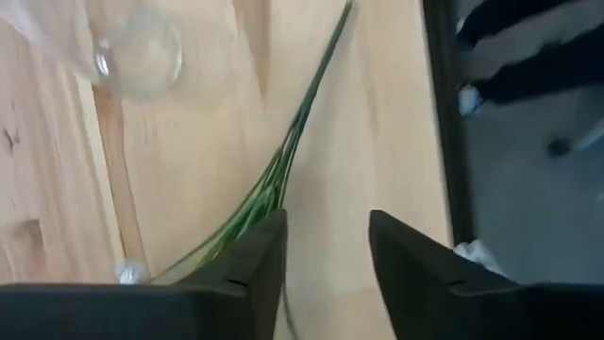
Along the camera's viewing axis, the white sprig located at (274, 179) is 21 cm out.
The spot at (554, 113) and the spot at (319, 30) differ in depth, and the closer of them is the spot at (319, 30).
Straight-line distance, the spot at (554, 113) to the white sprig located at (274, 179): 22 cm.
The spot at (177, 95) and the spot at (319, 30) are 10 cm apart.
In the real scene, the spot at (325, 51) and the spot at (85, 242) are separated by 20 cm, point to point.
